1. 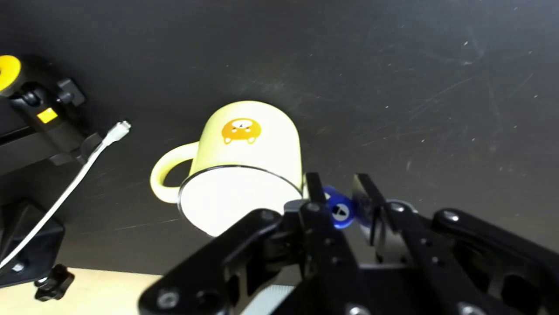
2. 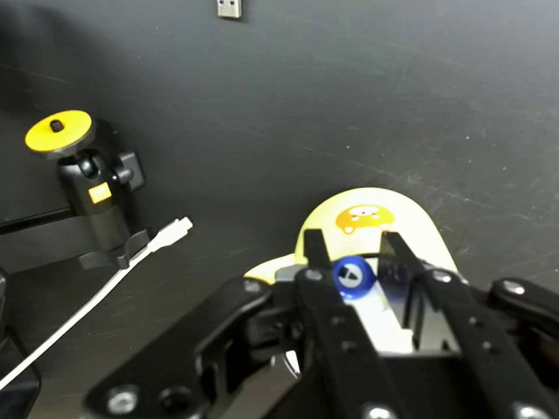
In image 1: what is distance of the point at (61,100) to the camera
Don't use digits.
Twenty-six centimetres.

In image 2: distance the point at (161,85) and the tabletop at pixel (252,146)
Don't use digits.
Six centimetres.

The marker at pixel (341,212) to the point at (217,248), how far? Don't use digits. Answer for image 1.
Eight centimetres.

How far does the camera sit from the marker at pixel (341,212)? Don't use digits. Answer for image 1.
Sixteen centimetres.

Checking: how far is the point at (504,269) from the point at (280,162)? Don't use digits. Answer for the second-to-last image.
Fourteen centimetres.

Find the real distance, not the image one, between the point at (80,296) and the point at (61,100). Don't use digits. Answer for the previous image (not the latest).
Forty-two centimetres.

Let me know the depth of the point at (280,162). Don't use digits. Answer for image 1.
Twenty-two centimetres.

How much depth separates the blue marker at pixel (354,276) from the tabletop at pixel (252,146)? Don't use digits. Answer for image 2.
Nine centimetres.

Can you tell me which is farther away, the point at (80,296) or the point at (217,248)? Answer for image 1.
The point at (80,296).

